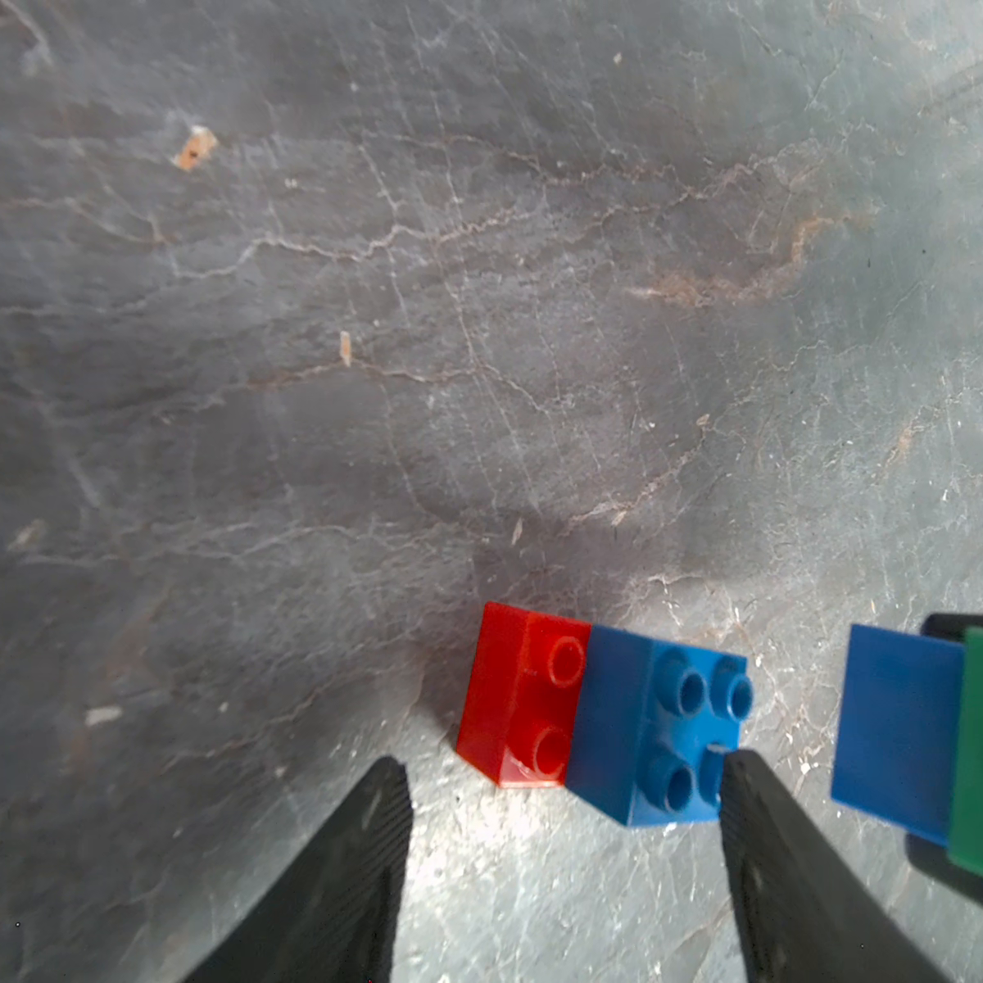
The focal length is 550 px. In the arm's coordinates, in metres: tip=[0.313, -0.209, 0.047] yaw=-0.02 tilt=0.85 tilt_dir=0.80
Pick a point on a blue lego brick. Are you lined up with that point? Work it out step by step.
Blue lego brick: at (658, 737)
Spot straight below the gripper: (508, 761)
Error right in the picture ≈ 0.020 m
Error up in the picture ≈ 0.005 m
Picture right, in the arm's axes = (cos(yaw), sin(yaw)) = (cos(-0.02), sin(-0.02)) = (1.000, -0.020)
Picture up, in the arm's axes = (-sin(yaw), cos(yaw)) = (0.020, 1.000)
Move = error right × picture right + error up × picture up = 0.020 × (1.000, -0.020) + 0.005 × (0.020, 1.000) = (0.020, 0.005) m
Target = tip + move = (0.313, -0.209) + (0.020, 0.005) = (0.333, -0.204) m
Length of the move = √(0.020² + 0.005²) = 0.021 m
Lined up (within 0.02 m)? 0.021 ≥ 0.02, so no
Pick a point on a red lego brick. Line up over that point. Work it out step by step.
Red lego brick: at (523, 695)
Spot straight below the gripper: (508, 761)
Error right in the picture ≈ 0.003 m
Error up in the picture ≈ 0.011 m
Picture right, in the arm's axes = (cos(yaw), sin(yaw)) = (cos(-0.02), sin(-0.02)) = (1.000, -0.020)
Picture up, in the arm's axes = (-sin(yaw), cos(yaw)) = (0.020, 1.000)
Move = error right × picture right + error up × picture up = 0.003 × (1.000, -0.020) + 0.011 × (0.020, 1.000) = (0.003, 0.011) m
Target = tip + move = (0.313, -0.209) + (0.003, 0.011) = (0.316, -0.198) m
Length of the move = √(0.003² + 0.011²) = 0.011 m
Lined up before the move (within 0.02 m)? 0.011 < 0.02, so yes
